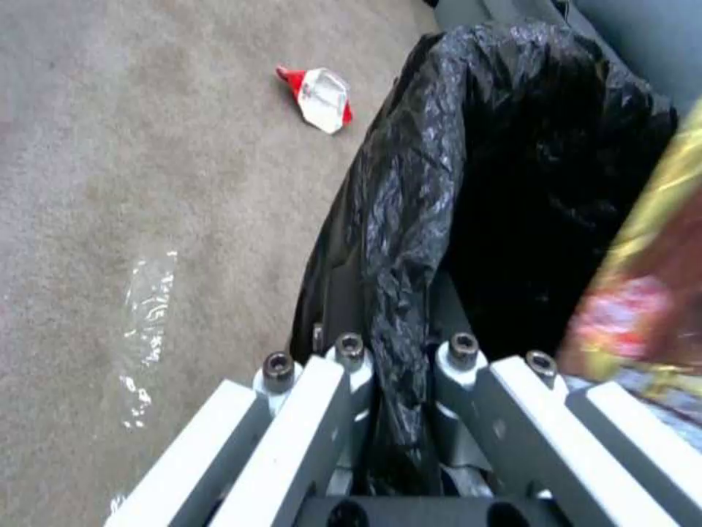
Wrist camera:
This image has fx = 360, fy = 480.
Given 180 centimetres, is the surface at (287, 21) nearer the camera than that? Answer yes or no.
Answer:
Yes.
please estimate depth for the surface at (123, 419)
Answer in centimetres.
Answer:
Approximately 34.5 centimetres.
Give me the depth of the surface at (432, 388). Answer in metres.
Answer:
Approximately 0.094 metres.
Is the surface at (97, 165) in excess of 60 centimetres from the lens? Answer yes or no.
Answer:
No.
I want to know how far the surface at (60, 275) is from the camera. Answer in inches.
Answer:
Approximately 14.7 inches.
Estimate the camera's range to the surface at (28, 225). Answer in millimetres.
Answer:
Approximately 379 millimetres.
